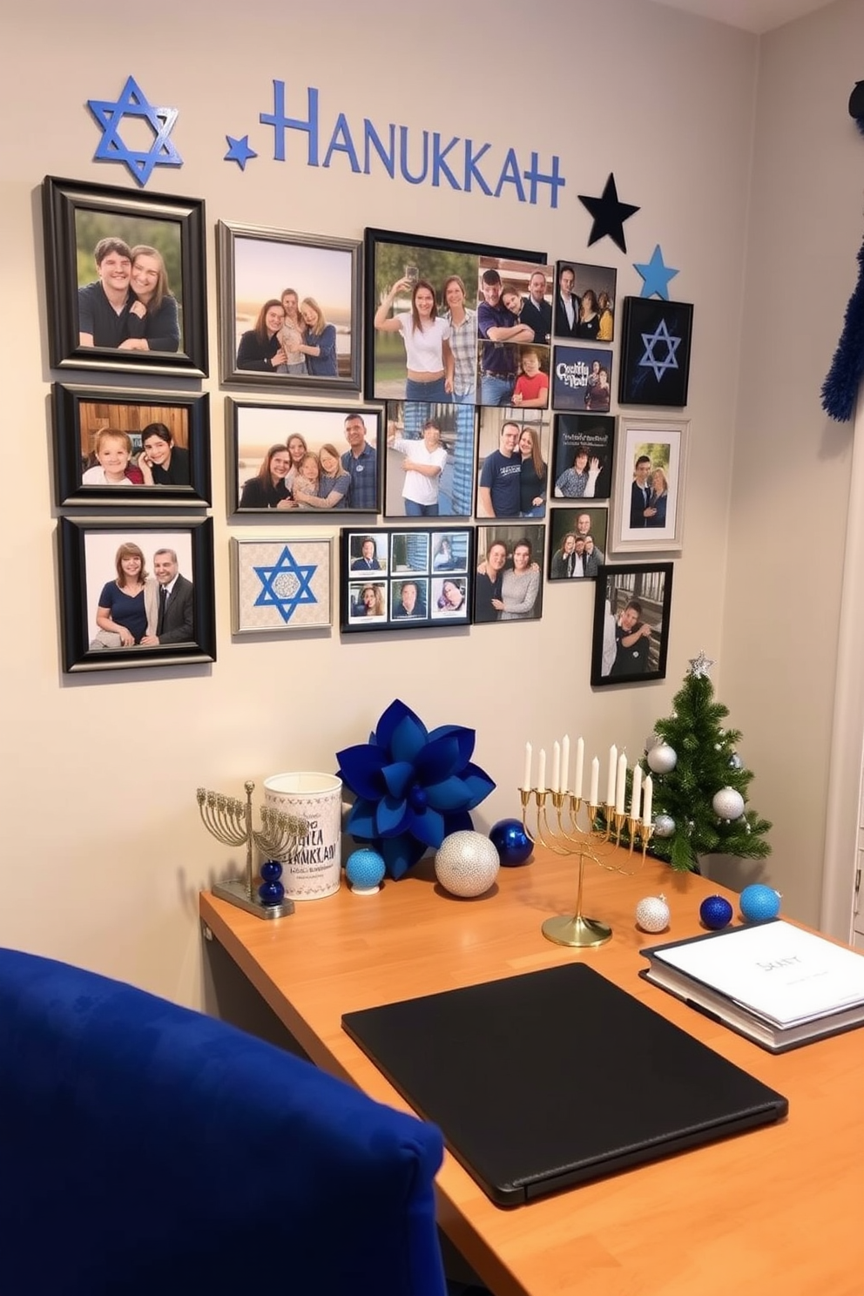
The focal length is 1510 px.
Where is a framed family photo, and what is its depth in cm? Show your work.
Location: (124, 280)
Opposite edges: (84, 182), (162, 371)
Span in pixels = √((162 - 84)² + (371 - 182)²) = 204 px
True span ≈ 27.1 cm
Distance from the camera = focal length × true span / span in pixels = 1510 × 27.1 / 204 = 200.6 cm
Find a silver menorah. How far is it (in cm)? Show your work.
Location: (250, 837)
Opposite edges: (234, 797), (275, 916)
Span in pixels = √((275 - 234)² + (916 - 797)²) = 126 px
True span ≈ 17.7 cm
Distance from the camera = focal length × true span / span in pixels = 1510 × 17.7 / 126 = 212.1 cm
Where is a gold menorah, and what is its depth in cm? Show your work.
Location: (583, 847)
Opposite edges: (574, 792), (590, 945)
Span in pixels = √((590 - 574)² + (945 - 792)²) = 154 px
True span ≈ 22.1 cm
Distance from the camera = focal length × true span / span in pixels = 1510 × 22.1 / 154 = 216.7 cm
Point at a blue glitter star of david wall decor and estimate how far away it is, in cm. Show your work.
Location: (143, 113)
Opposite edges: (108, 98), (159, 165)
Span in pixels = √((159 - 108)² + (165 - 98)²) = 84 px
True span ≈ 11.1 cm
Distance from the camera = focal length × true span / span in pixels = 1510 × 11.1 / 84 = 199.5 cm
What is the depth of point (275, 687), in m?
2.207
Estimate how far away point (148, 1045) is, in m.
1.333
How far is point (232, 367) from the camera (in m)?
2.085
